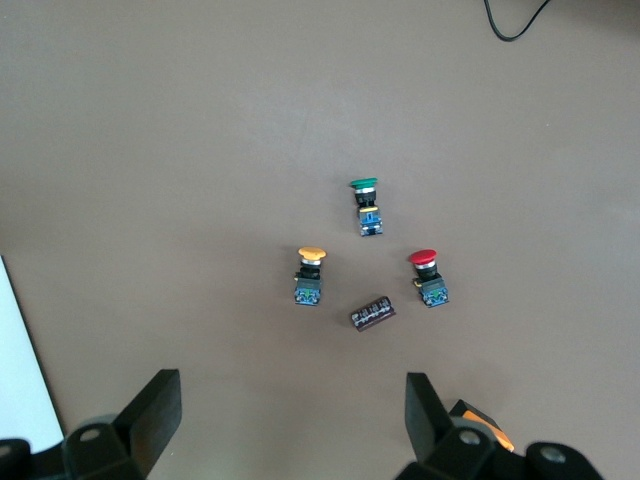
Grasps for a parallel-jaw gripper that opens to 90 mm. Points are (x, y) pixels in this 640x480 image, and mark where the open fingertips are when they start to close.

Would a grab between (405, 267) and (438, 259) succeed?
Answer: Yes

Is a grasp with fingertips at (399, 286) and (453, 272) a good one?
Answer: Yes

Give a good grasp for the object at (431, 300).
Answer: [[407, 282], [444, 271]]

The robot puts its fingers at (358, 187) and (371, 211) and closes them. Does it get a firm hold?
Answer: No

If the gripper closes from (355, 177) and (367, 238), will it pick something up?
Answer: Yes

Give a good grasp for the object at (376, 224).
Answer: [[350, 209], [383, 204]]

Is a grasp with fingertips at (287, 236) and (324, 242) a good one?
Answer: No

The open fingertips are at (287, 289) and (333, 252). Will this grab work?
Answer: Yes

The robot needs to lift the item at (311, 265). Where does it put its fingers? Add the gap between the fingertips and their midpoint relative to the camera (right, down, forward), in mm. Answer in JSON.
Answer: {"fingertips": [[289, 272], [328, 276]], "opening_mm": 57, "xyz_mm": [-20, 48, 570]}

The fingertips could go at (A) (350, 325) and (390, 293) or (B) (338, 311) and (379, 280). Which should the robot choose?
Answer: A

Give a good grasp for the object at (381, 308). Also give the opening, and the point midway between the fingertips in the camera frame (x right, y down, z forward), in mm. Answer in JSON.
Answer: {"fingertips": [[345, 317], [399, 307]], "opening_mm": 82, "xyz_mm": [75, 106, 580]}

